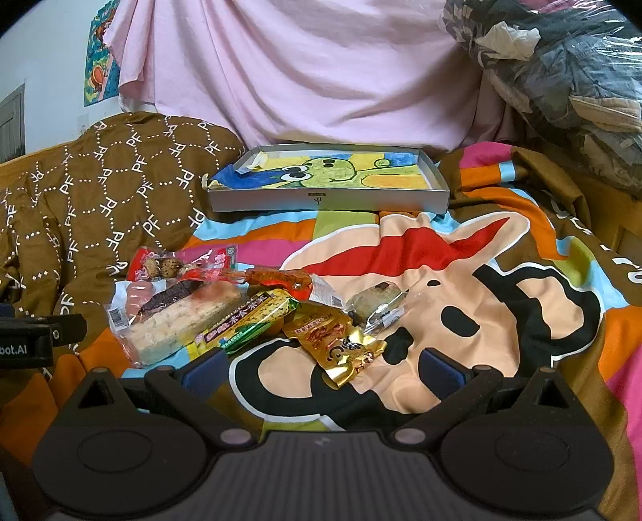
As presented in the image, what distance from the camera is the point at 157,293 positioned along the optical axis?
299 millimetres

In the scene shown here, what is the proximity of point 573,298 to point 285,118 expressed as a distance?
576 millimetres

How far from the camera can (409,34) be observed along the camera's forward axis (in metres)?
0.467

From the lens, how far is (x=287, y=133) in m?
0.562

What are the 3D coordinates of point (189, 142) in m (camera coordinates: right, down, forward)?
(-0.238, -0.244, 0.452)

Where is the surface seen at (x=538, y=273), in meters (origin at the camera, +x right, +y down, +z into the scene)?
(0.198, -0.005, 0.221)

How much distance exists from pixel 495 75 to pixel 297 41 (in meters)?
0.411

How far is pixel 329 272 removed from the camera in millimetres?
350

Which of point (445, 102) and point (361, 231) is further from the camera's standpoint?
point (445, 102)

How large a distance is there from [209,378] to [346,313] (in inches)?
8.08

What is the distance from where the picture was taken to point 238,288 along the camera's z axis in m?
0.293

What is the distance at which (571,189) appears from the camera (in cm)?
31.2

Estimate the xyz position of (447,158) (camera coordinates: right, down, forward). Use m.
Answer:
(0.219, -0.213, 0.461)

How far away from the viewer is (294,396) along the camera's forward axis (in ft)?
0.668

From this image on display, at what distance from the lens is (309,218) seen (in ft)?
1.297

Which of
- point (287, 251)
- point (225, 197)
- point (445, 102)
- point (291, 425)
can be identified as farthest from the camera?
point (445, 102)

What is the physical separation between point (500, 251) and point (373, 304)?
148 mm

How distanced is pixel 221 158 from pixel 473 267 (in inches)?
17.67

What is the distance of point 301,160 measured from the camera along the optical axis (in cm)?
57.7

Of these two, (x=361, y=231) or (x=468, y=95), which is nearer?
(x=361, y=231)

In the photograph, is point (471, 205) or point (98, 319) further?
point (471, 205)

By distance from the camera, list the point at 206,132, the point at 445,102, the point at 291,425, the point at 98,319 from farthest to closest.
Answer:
1. the point at 445,102
2. the point at 206,132
3. the point at 98,319
4. the point at 291,425

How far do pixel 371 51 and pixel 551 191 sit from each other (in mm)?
464
